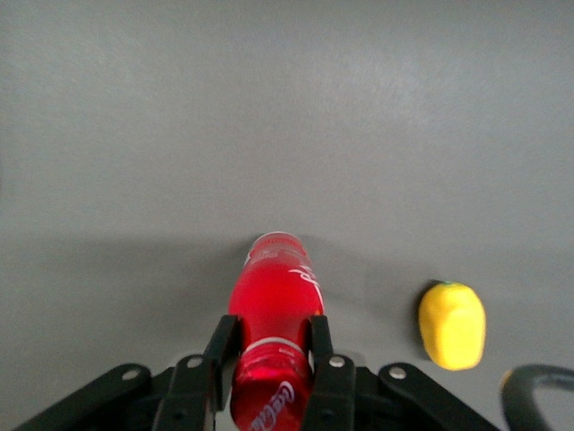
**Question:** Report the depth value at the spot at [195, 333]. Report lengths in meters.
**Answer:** It's 0.338 meters away.

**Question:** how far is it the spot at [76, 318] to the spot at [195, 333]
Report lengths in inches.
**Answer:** It comes to 4.5 inches.

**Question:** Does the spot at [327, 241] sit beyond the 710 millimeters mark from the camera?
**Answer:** No.

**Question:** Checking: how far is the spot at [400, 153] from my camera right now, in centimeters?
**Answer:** It's roughly 32.1 centimeters from the lens.

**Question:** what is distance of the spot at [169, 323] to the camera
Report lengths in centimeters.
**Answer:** Estimated at 33.6 centimeters.

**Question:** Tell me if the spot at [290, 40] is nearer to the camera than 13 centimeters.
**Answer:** No.

